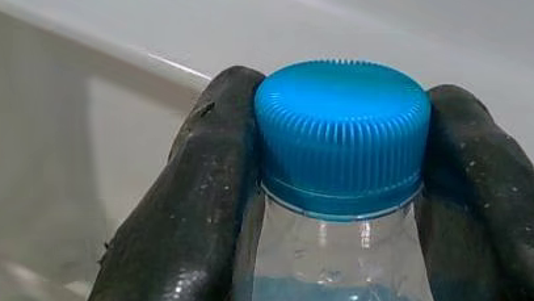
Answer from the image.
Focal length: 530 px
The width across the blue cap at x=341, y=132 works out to 1 inch.
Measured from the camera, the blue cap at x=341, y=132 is 3 inches away.
